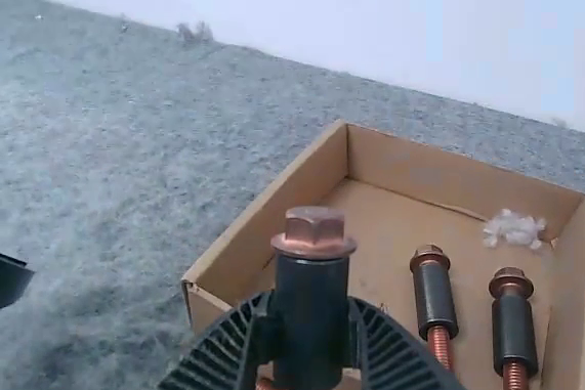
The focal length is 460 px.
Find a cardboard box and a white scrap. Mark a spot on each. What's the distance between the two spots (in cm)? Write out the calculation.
Cardboard box: at (406, 193), depth ≈ 30.1 cm
White scrap: at (510, 226), depth ≈ 26.8 cm
Difference in the image plane ≈ 5.9 cm
Depth difference = 30.1 - 26.8 = 3.3 cm
Total distance = √(difference in the image plane² + depth difference²) = √(5.9² + 3.3²) = 6.8 cm
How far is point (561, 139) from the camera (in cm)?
37.2
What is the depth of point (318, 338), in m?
0.111
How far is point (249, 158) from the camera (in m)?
0.329
